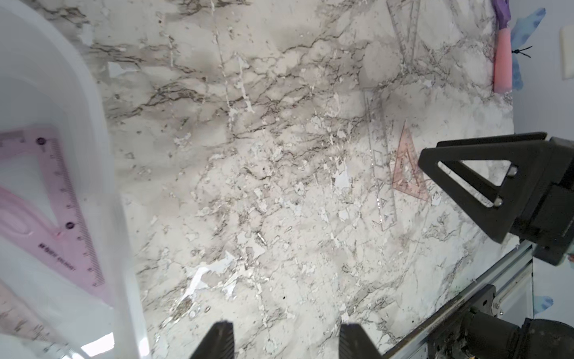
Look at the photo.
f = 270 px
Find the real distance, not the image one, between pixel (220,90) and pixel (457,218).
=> Best guess: 16.1 in.
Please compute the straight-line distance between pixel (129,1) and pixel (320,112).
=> Looks like 7.1 in.
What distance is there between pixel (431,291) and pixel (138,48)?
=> 17.5 in or so.
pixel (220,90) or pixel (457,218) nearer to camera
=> Looks like pixel (220,90).
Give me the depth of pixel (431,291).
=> Maybe 15.5 in.
